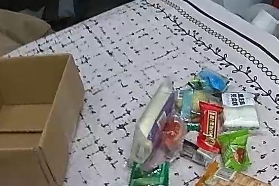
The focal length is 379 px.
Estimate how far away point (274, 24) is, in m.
1.010
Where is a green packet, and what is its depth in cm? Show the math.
Position in the image: (147, 184)
Endpoints: (127, 184), (168, 184)
Size in the image = 168 − 127 = 41 px
True size ≈ 4.9 cm
Depth = focal length × true size ÷ size in the image = 379 × 4.9 ÷ 41 = 45.3 cm
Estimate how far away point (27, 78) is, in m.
0.615
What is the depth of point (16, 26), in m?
1.179
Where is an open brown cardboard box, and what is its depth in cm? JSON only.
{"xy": [11, 126], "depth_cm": 60.9}
